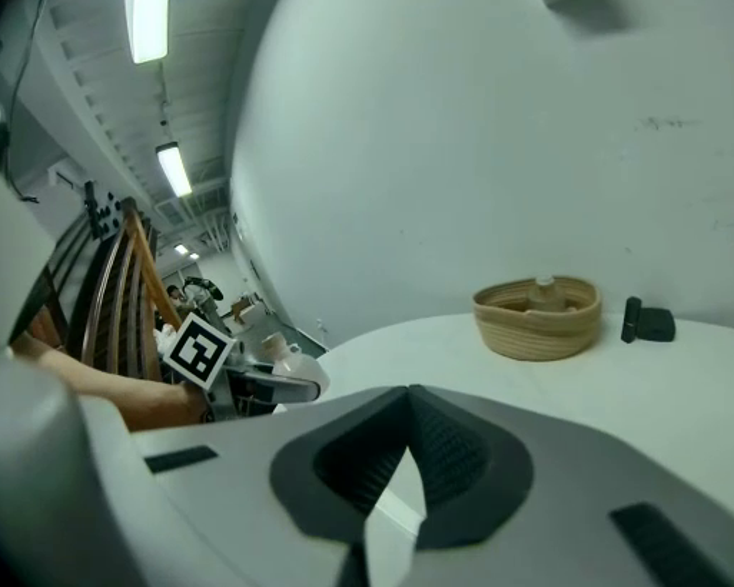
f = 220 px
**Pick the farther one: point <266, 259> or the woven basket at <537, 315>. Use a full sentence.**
Between point <266, 259> and the woven basket at <537, 315>, the one lying at greater depth is point <266, 259>.

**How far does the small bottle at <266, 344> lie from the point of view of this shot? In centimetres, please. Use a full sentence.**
From where the picture was taken, the small bottle at <266, 344> is about 29.9 centimetres away.

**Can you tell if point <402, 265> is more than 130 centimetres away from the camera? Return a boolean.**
false

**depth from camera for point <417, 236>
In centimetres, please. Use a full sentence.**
The z-distance from the camera to point <417, 236> is 54.4 centimetres.

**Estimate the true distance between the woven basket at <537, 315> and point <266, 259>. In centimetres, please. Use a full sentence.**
The segment joining the woven basket at <537, 315> and point <266, 259> has a length of 253.0 centimetres.

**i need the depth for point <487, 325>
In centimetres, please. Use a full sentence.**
The distance from the camera to point <487, 325> is 34.5 centimetres.

